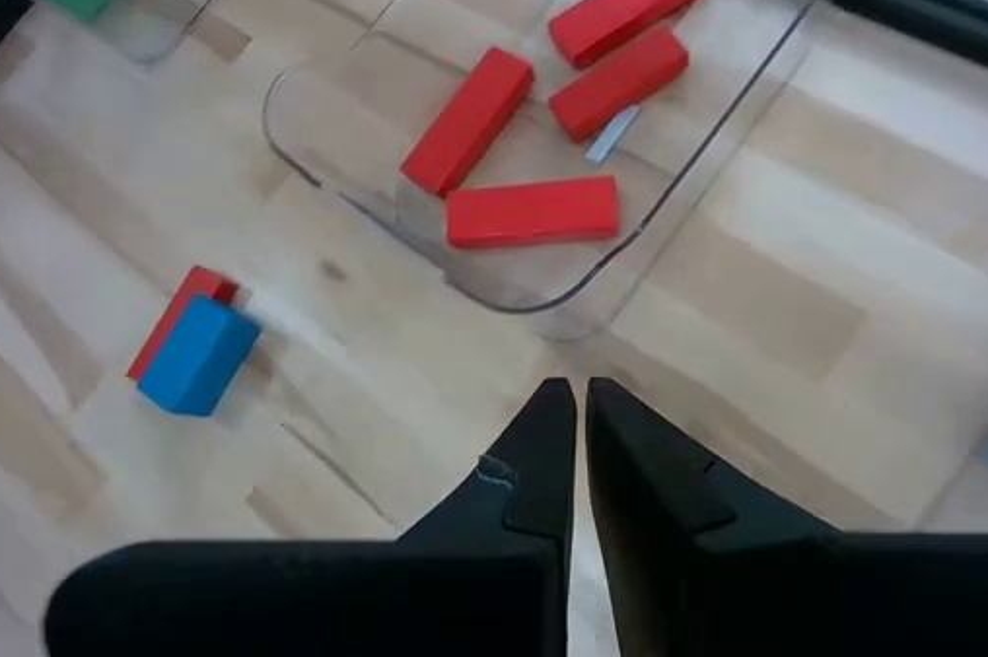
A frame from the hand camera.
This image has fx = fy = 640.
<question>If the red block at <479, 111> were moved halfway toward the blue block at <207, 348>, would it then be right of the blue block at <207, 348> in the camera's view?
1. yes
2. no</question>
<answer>1</answer>
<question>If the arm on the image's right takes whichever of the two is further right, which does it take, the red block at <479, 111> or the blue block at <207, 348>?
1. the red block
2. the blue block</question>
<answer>1</answer>
